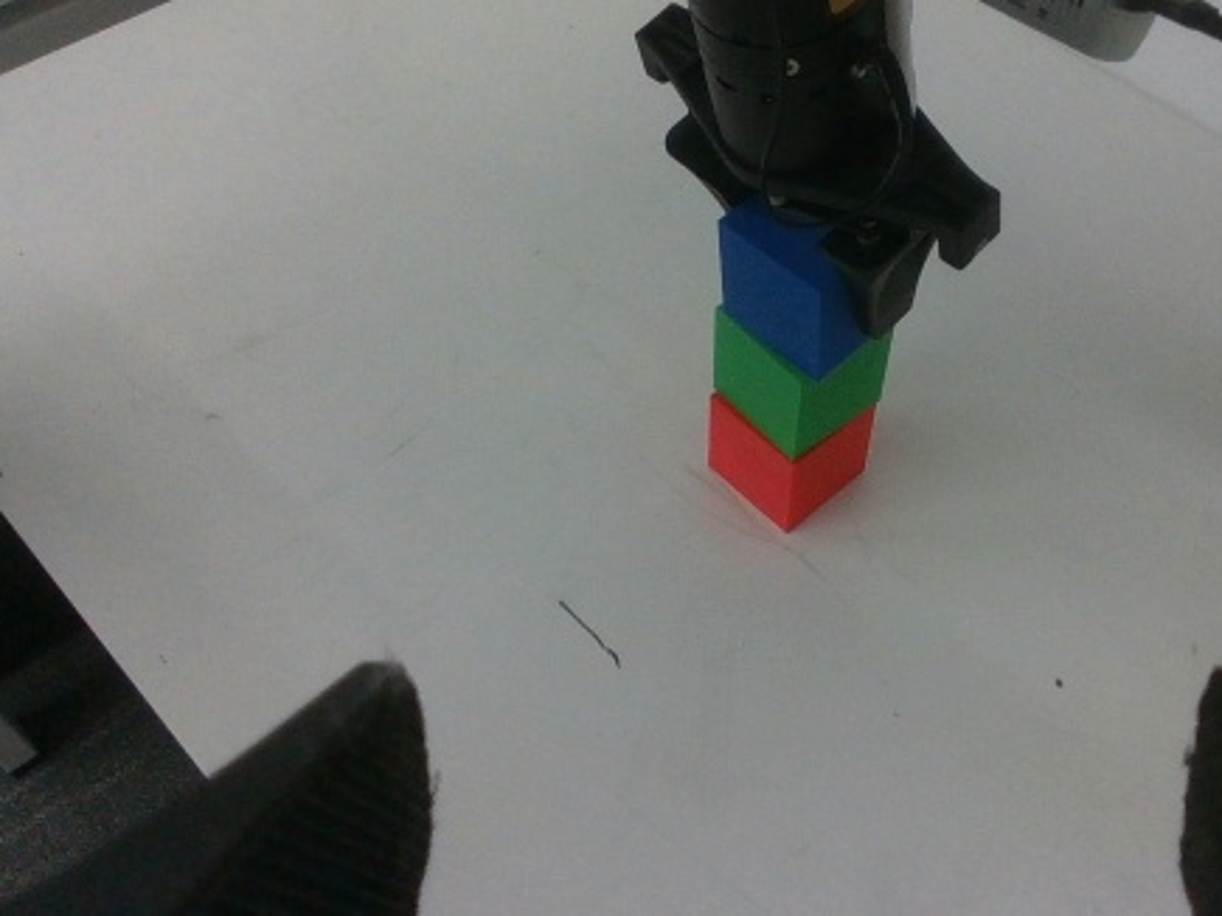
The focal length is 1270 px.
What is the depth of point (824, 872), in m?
0.462
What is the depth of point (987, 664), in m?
0.515
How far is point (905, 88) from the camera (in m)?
0.340
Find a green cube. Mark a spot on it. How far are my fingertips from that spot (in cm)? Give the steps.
Where the fingertips would meet: at (815, 746), depth: about 11.9 cm
Green cube: at (796, 408), depth: about 47.4 cm
Forward = object depth - fingertip depth = 47.4 - 11.9 = 35.5 cm
Right of the fingertips: about 1.3 cm
Down from the fingertips: about -3.1 cm
Distance = sqrt(forward^2 + right^2 + down^2) = sqrt(35.5^2 + 1.3^2 + (-3.1)^2) = 35.7 cm
